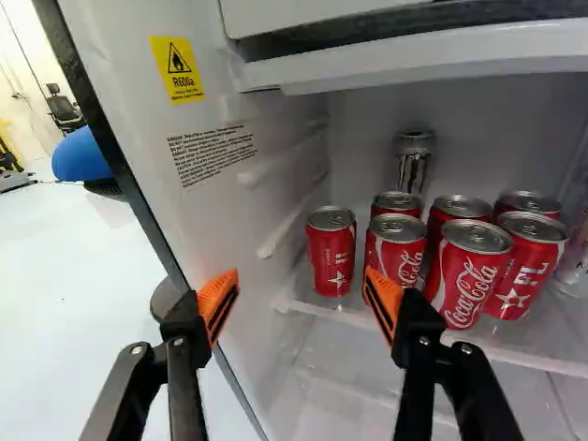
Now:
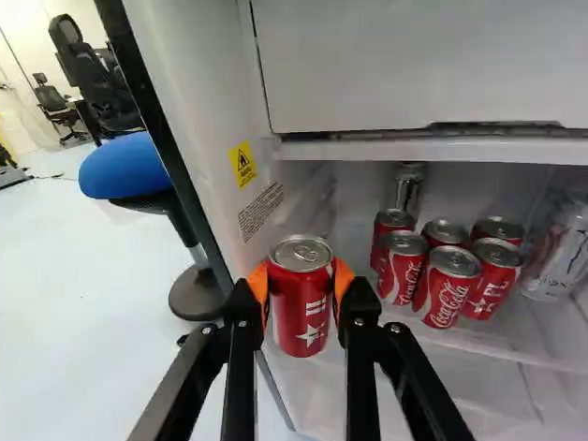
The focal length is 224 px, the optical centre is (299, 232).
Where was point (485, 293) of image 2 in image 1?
[516, 281]
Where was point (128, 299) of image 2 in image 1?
[111, 301]
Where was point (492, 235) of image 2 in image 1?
[522, 209]
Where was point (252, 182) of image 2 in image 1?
[196, 102]
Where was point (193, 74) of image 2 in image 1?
out of view
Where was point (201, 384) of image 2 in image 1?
on the gripper
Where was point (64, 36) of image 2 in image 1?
hidden
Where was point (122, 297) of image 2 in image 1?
[104, 299]
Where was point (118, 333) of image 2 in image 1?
[94, 338]
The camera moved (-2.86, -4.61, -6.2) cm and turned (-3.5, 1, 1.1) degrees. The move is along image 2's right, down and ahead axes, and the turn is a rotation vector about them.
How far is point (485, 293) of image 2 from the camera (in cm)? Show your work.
In image 1: (516, 281)
Lens distortion: small
Corrected for the turn = (516, 281) rotated by (3.5, -1, -1.1) degrees = (507, 262)
Shift in y = 262 - 293 = -31 px
Pixels from centre = 262 - 232 = 30 px
Depth = (focal length * move down - pixels from centre * move ahead) / shift = (224 * (-4.61) - 30 * (-6.2)) / (-31) = (-1032.64 - (-186)) / (-31) = -846.64 / (-31) = 27.3 cm
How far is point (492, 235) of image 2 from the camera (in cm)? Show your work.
In image 1: (522, 209)
Lens distortion: small
Corrected for the turn = (522, 209) rotated by (3.5, -1, -1.1) degrees = (516, 191)
Shift in y = 191 - 235 = -44 px
Pixels from centre = 191 - 232 = -41 px
Depth = (focal length * move down - pixels from centre * move ahead) / shift = (224 * (-4.61) - (-41) * (-6.2)) / (-44) = (-1032.64 - 254.2) / (-44) = -1286.84 / (-44) = 29.2 cm
